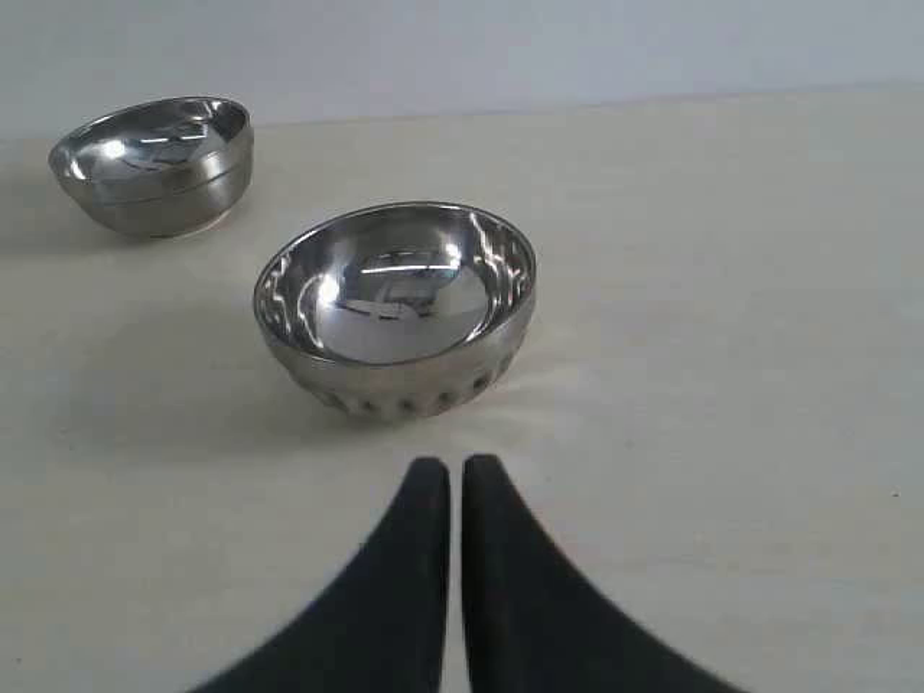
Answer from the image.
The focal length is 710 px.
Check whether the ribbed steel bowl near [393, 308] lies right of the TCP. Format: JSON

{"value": false}

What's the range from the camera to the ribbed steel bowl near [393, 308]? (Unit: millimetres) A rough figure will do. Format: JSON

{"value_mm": 364}

